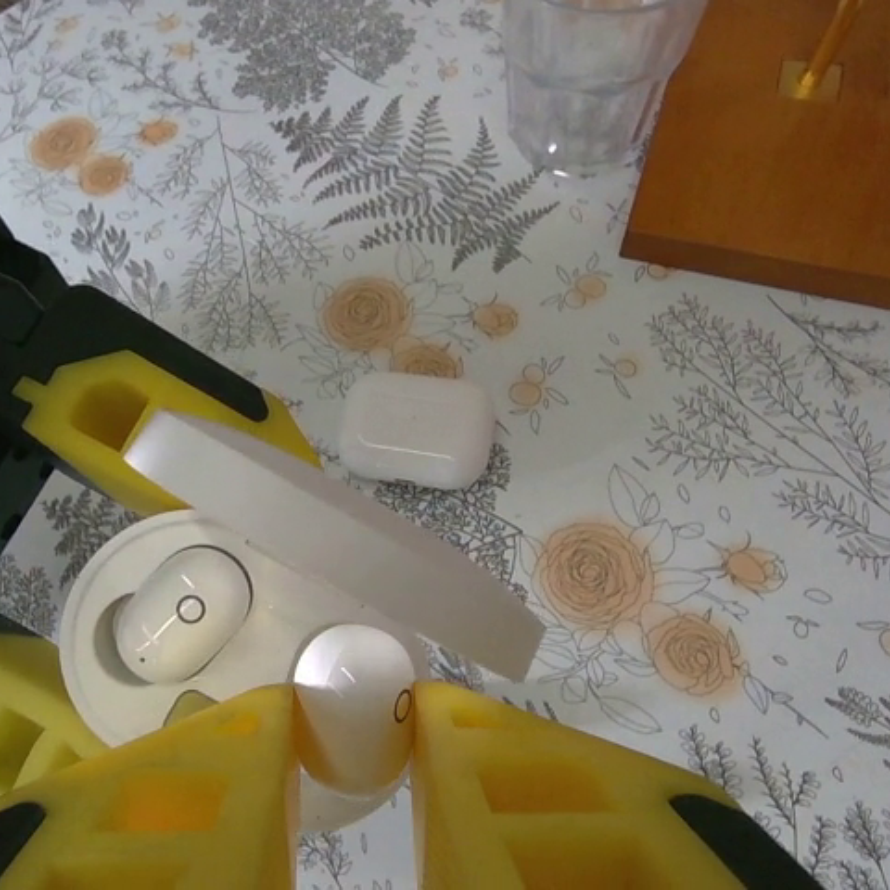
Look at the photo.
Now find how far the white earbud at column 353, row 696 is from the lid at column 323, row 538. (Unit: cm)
Close to 2.4 cm.
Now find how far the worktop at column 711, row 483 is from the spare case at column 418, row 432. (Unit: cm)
Close to 11.2 cm.
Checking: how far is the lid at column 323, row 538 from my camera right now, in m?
Somewhere near 0.078 m.
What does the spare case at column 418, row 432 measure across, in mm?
58 mm or so.
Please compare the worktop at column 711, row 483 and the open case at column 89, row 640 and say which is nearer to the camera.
Closer: the open case
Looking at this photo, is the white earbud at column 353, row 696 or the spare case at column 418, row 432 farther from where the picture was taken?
The spare case is more distant.
